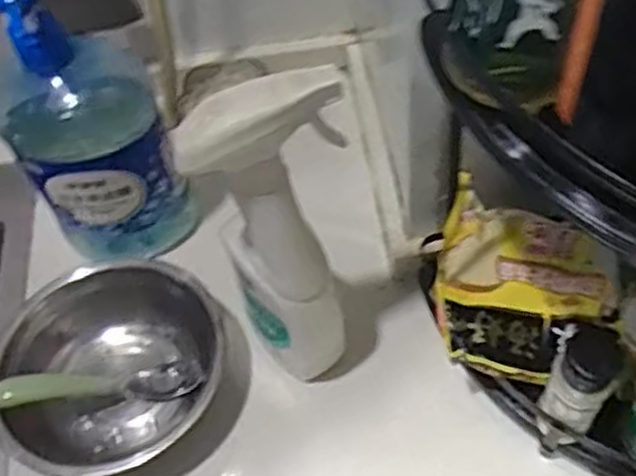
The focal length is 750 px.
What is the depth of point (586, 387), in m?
0.48
